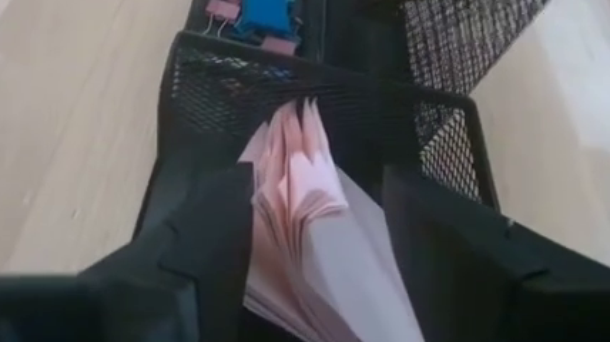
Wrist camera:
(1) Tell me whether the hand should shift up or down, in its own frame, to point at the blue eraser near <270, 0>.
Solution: Up
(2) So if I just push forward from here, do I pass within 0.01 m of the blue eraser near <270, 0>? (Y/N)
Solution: N
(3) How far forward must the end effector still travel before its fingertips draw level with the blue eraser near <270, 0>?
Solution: Approximately 12.8 cm
